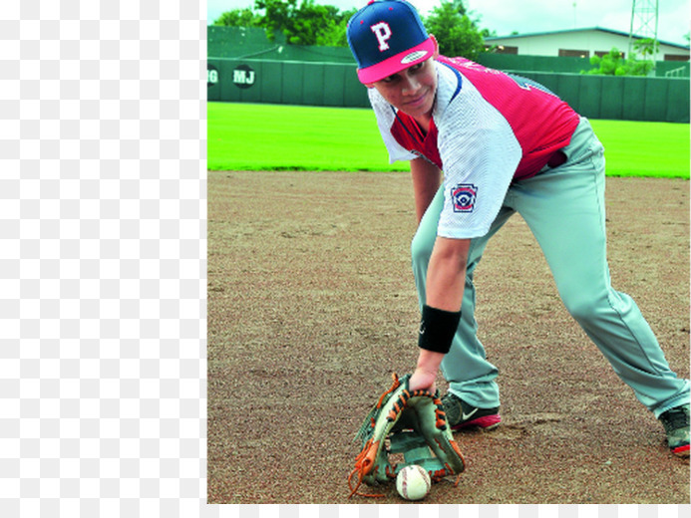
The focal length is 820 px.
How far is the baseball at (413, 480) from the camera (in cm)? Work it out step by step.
Edges: (413, 464), (413, 500)
True size ≈ 10.8 cm
Size in pixels = 500 − 464 = 36 px
Depth = focal length × true size / size in pixels = 820 × 10.8 / 36 = 246.0 cm
